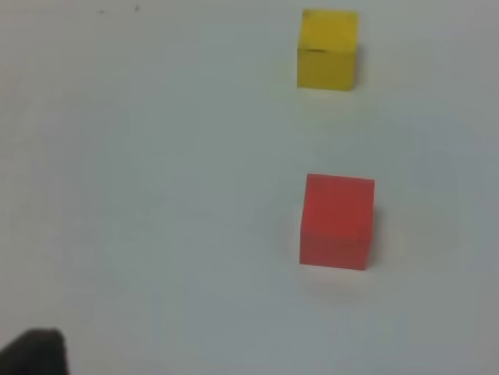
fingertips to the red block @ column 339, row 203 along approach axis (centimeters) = 24.4
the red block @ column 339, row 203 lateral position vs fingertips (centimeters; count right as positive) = 4.4
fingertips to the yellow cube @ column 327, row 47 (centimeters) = 35.6
